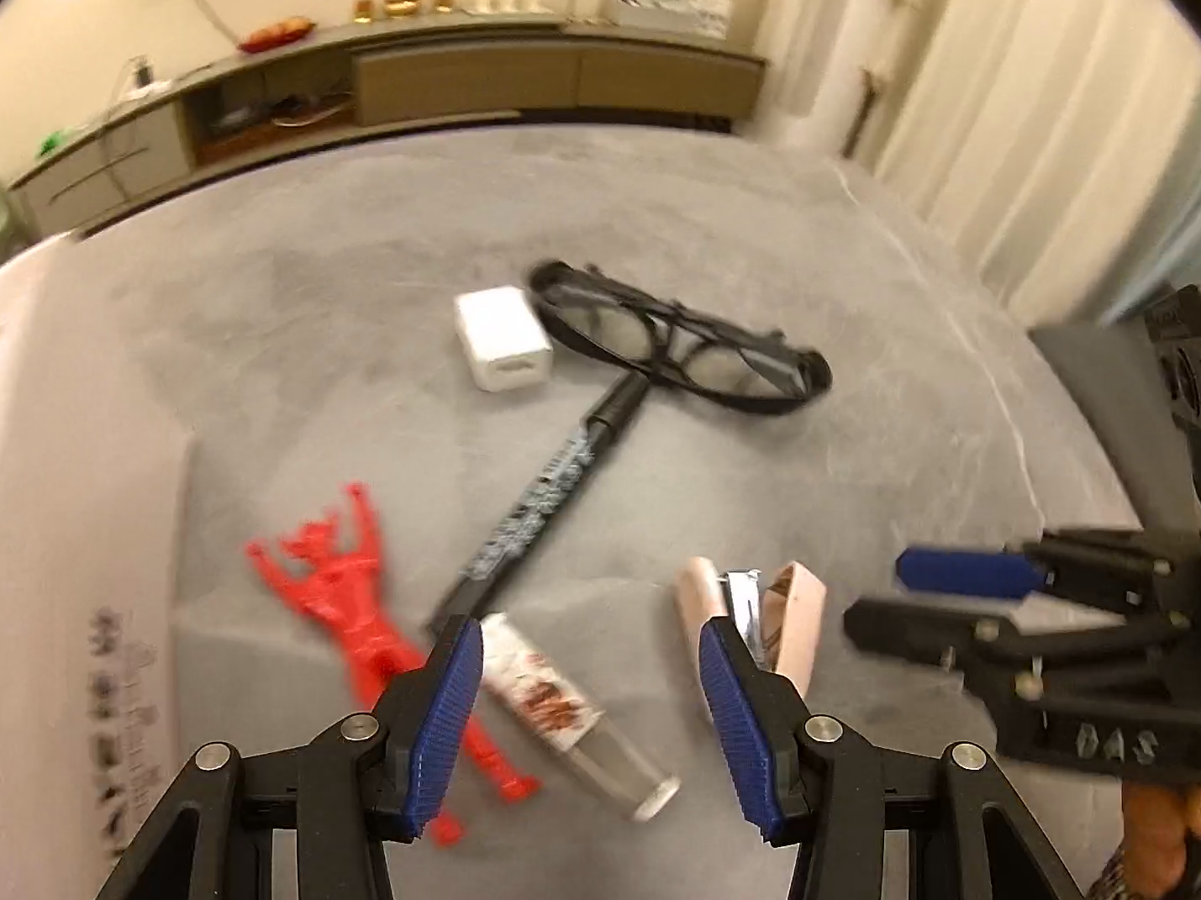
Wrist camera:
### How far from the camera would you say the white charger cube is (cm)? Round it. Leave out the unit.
21

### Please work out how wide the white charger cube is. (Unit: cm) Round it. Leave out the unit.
3

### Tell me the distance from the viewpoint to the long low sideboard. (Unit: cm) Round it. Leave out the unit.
98

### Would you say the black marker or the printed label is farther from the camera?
black marker

